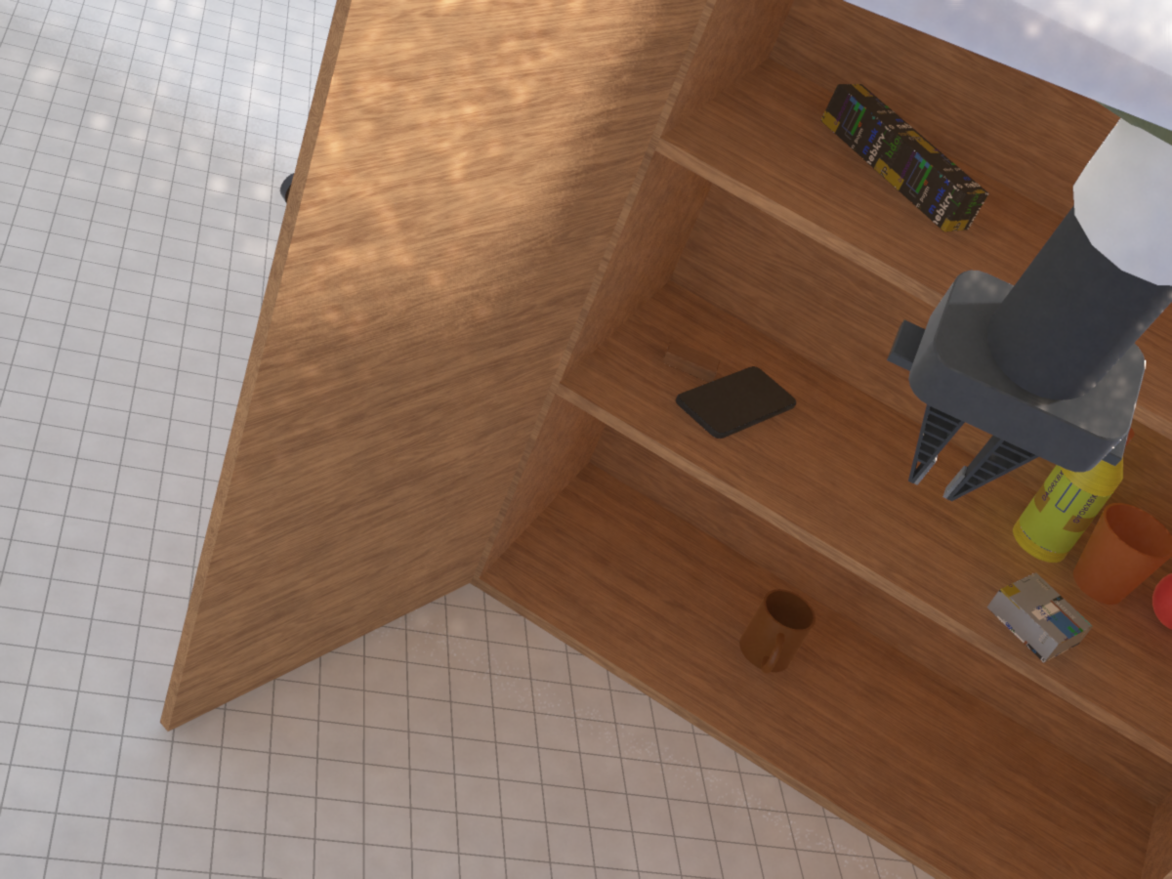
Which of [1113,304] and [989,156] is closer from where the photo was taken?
[1113,304]

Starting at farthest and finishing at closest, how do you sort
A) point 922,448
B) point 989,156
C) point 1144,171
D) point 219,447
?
point 219,447
point 989,156
point 922,448
point 1144,171

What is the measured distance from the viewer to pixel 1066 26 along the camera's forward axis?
28.4 centimetres

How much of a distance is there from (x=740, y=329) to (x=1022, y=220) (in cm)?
37.9

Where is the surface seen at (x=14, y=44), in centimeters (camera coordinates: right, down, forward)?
(-89.7, -62.0, 236.3)

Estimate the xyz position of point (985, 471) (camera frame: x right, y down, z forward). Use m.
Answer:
(0.162, 0.013, 0.608)

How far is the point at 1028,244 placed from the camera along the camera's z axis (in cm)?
151.4

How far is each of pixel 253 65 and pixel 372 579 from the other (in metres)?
1.28

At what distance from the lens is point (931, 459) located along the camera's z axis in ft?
2.02

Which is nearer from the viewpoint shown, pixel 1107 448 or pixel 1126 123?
pixel 1126 123

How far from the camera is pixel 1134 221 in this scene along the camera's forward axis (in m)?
0.46

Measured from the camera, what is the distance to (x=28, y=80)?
229.9 cm

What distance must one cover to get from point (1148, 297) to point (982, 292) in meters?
0.08

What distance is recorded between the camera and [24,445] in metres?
1.73

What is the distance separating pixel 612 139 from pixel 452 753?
66.7 centimetres

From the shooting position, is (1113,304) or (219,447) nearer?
(1113,304)

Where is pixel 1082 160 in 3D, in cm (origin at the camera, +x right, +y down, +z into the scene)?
(51.4, -28.9, 156.0)

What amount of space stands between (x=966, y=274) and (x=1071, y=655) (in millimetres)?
1080

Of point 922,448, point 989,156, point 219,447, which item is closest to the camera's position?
point 922,448

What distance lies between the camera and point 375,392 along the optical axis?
4.474 ft

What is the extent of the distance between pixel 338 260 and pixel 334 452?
243 mm

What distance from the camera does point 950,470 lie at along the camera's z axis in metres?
1.73

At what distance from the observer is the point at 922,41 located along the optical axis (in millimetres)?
1577
